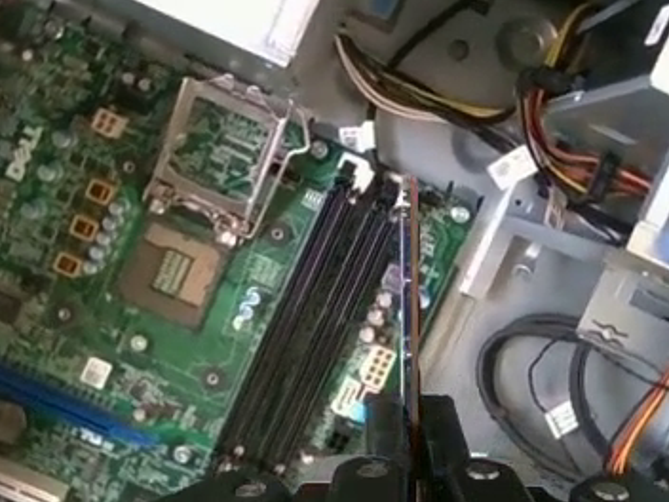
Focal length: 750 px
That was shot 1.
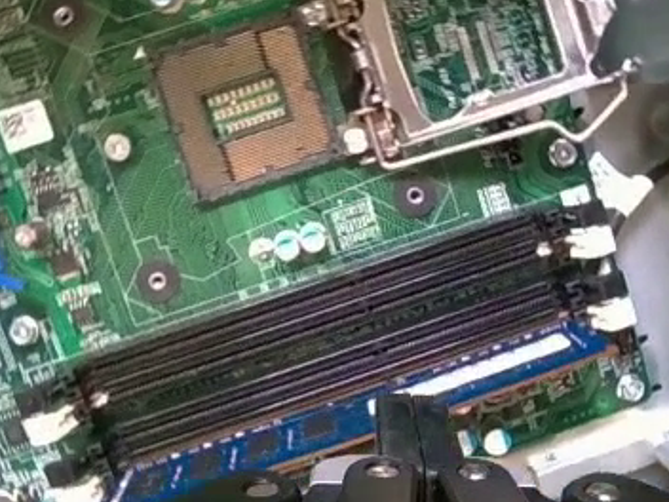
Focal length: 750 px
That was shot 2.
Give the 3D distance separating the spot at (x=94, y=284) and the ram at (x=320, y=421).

about 7.3 cm

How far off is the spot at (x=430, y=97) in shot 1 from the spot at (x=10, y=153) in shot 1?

about 19.6 cm

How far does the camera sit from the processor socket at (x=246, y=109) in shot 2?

about 20.4 cm

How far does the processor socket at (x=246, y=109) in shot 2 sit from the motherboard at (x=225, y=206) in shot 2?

about 2.7 cm

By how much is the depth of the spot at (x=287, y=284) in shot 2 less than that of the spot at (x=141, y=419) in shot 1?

14.0 cm

